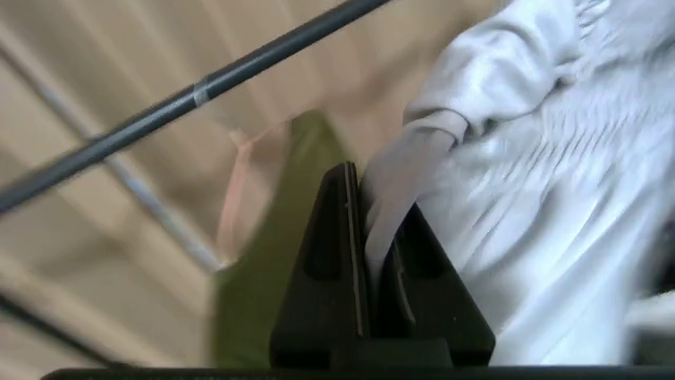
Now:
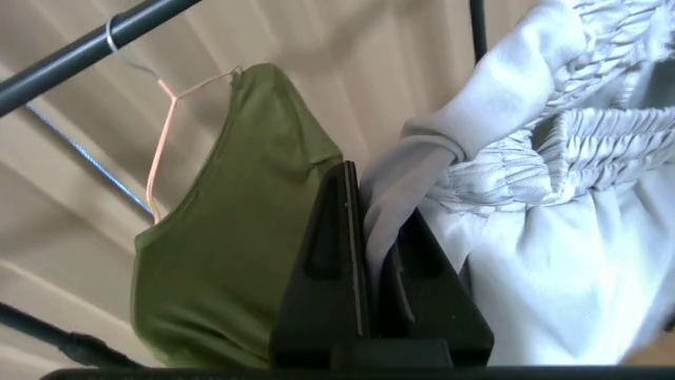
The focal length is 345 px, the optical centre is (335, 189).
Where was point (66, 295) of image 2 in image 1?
[105, 324]
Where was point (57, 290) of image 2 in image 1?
[97, 320]
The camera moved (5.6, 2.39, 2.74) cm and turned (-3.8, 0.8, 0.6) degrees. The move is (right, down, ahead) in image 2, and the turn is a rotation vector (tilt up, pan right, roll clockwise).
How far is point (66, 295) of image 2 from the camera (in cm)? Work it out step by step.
Same point in image 1: (105, 324)
Lens distortion: small
Without the rotation = (105, 324) rotated by (3.8, -0.8, -0.6) degrees = (105, 302)
Shift in x = 105 - 66 = 39 px
Pixels from centre = 105 - 335 = -230 px
Depth = (focal length × move right - pixels from centre × move ahead) / shift = (345 × 5.6 - (-230) × 2.74) / 39 = (1932 - (-630.2)) / 39 = 2562.2 / 39 = 65.7 cm
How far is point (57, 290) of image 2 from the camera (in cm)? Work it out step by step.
Same point in image 1: (97, 320)
Lens distortion: small
Without the rotation = (97, 320) rotated by (3.8, -0.8, -0.6) degrees = (97, 298)
Shift in x = 97 - 57 = 40 px
Pixels from centre = 97 - 335 = -238 px
Depth = (focal length × move right - pixels from centre × move ahead) / shift = (345 × 5.6 - (-238) × 2.74) / 40 = (1932 - (-652.12)) / 40 = 2584.12 / 40 = 64.6 cm
